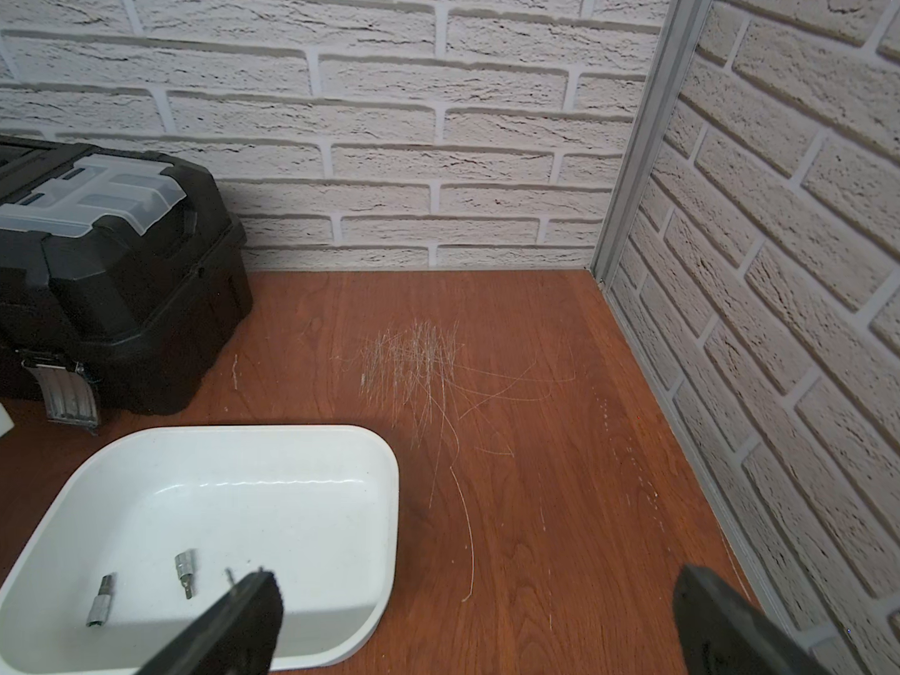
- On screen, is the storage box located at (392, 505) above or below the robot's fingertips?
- above
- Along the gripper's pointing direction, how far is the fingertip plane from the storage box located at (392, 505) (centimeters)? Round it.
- 18 centimeters
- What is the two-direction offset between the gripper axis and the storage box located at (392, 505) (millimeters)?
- 70 millimeters to the left, then 154 millimeters down
